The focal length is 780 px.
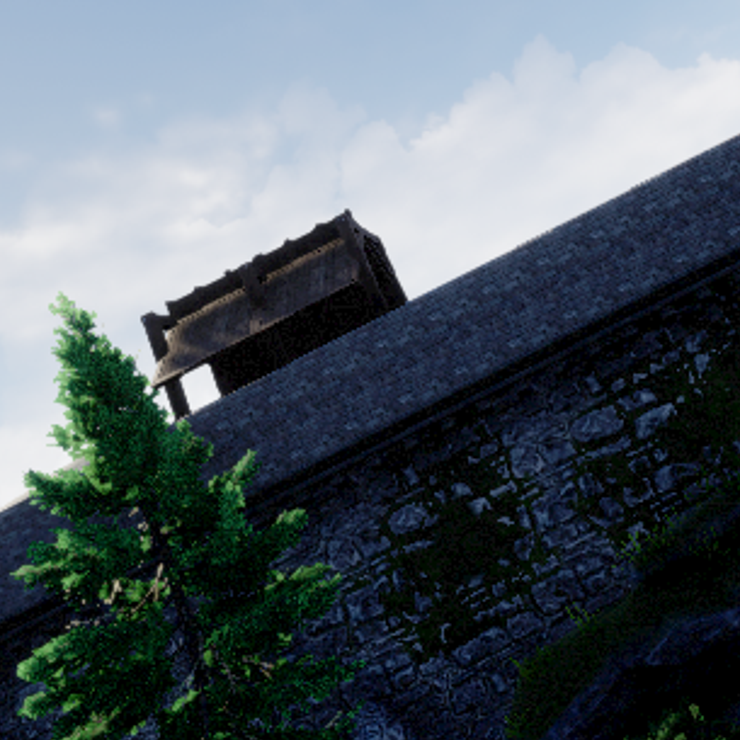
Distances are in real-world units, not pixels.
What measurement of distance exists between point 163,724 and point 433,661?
8.22 meters

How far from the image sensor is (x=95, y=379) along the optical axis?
530 inches

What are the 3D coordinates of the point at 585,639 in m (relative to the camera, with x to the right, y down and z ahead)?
(3.95, 4.69, 14.29)

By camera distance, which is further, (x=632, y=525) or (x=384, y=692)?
(x=384, y=692)

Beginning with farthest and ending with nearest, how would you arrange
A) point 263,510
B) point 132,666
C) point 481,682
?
1. point 263,510
2. point 481,682
3. point 132,666

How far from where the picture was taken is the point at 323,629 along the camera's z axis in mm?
20453

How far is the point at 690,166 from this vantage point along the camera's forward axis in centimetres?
1755

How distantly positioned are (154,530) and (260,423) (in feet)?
24.4

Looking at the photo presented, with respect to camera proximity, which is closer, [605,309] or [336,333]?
[605,309]

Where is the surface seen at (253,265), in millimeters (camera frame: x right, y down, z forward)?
(-3205, -3204, 23685)

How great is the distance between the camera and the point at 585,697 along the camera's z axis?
12937 millimetres

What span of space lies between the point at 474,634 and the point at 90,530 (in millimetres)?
10192

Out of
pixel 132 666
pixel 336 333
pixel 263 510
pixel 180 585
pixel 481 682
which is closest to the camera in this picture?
pixel 132 666

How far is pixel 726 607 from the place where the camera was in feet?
39.9

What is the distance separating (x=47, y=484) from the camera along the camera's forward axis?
12954mm

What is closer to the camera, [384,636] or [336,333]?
[384,636]

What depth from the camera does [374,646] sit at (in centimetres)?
2000

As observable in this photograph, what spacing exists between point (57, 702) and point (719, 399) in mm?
13769

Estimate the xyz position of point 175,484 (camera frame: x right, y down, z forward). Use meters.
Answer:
(-2.70, 1.55, 12.84)

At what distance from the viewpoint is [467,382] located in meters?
19.1

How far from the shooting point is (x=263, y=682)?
12518mm

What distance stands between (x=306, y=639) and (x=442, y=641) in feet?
10.9

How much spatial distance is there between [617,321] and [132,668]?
1187cm
